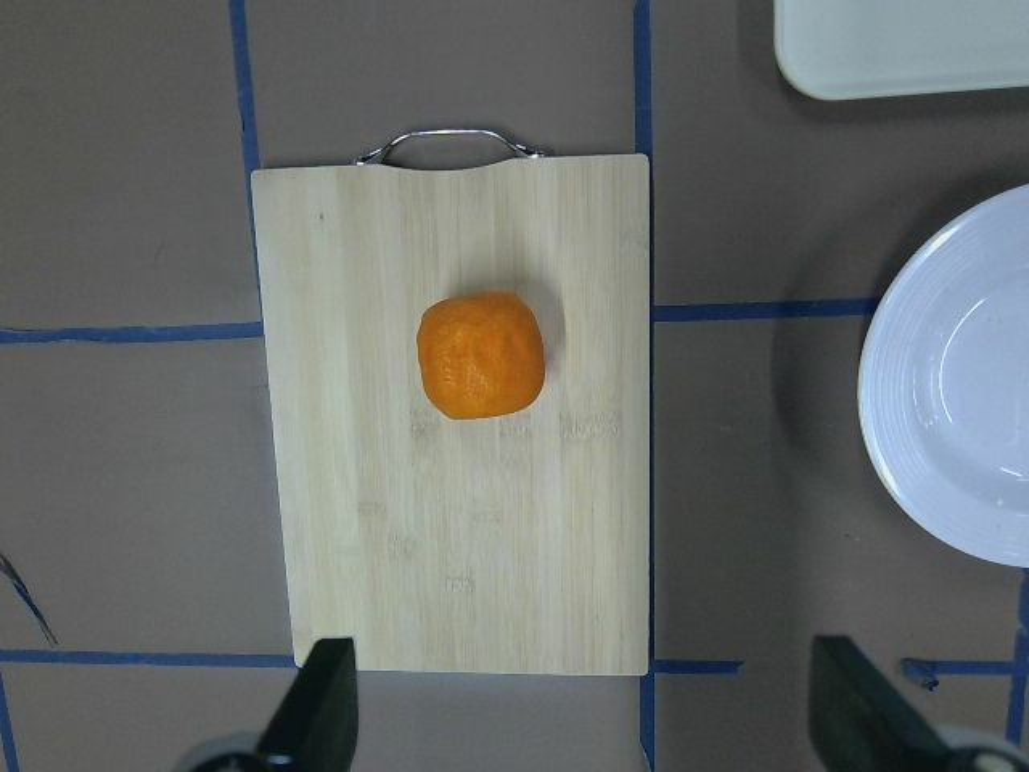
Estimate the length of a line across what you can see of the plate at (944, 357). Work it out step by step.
Actual size: about 18.1 cm
Edge pixels: (943, 229), (943, 539)
Size in the image = 539 - 229 = 310 px
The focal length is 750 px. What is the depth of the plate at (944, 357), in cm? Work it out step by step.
Distance from the camera = focal length * actual size / size in the image = 750 * 18.1 / 310 = 43.8 cm
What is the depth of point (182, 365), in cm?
49.4
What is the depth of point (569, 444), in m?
0.469
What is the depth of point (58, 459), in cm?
51.6
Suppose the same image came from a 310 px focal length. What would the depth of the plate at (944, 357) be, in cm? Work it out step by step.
Distance from the camera = focal length * actual size / size in the image = 310 * 18.1 / 310 = 18.1 cm
